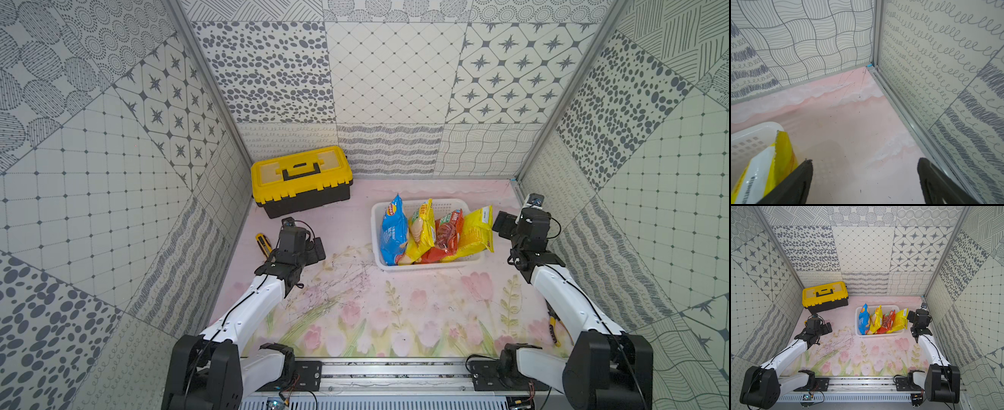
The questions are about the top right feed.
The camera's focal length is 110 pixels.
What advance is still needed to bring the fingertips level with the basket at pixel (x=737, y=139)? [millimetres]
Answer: 83 mm
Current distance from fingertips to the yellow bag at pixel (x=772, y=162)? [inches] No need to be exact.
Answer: 3 in
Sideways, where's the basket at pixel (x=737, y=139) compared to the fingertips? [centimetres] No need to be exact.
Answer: 22 cm left
